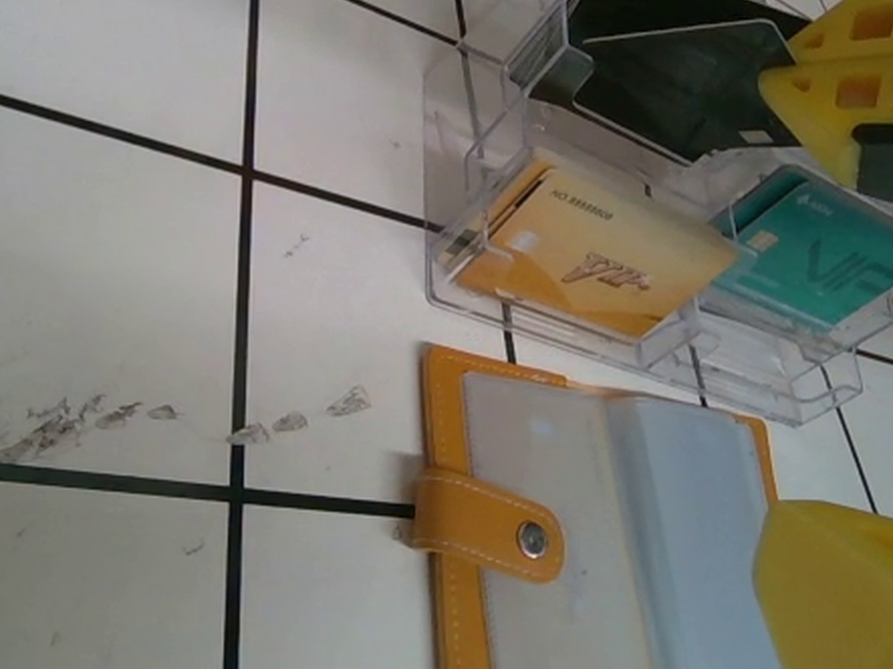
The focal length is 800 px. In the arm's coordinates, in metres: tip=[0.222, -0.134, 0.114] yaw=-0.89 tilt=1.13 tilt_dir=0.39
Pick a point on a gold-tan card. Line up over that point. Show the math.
Gold-tan card: pixel (591, 252)
Spot straight below the gripper: (102, 639)
Offset right in the image ~ 0.128 m
Offset up in the image ~ 0.120 m
Image right, in the arm's axes = (cos(yaw), sin(yaw)) = (cos(-0.89), sin(-0.89)) = (0.629, -0.777)
Image up, in the arm's axes = (-sin(yaw), cos(yaw)) = (0.777, 0.629)
Move = offset right * image right + offset up * image up = 0.128 * (0.629, -0.777) + 0.120 * (0.777, 0.629) = (0.174, -0.024) m
New position = tip + move = (0.222, -0.134) + (0.174, -0.024) = (0.396, -0.158) m
Length of the move = sqrt(0.174**2 + (-0.024)**2) = 0.176 m
Lined up before moving (within 0.02 m)? 0.176 >= 0.02, so no
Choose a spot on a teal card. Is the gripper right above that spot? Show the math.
Teal card: pixel (813, 264)
Spot straight below the gripper: (102, 639)
Offset right in the image ~ 0.237 m
Offset up in the image ~ 0.143 m
Image right, in the arm's axes = (cos(yaw), sin(yaw)) = (cos(-0.89), sin(-0.89)) = (0.629, -0.777)
Image up, in the arm's axes = (-sin(yaw), cos(yaw)) = (0.777, 0.629)
Move = offset right * image right + offset up * image up = 0.237 * (0.629, -0.777) + 0.143 * (0.777, 0.629) = (0.260, -0.094) m
New position = tip + move = (0.222, -0.134) + (0.260, -0.094) = (0.482, -0.228) m
Length of the move = sqrt(0.260**2 + (-0.094)**2) = 0.276 m
Lined up (within 0.02 m)? 0.276 >= 0.02, so no
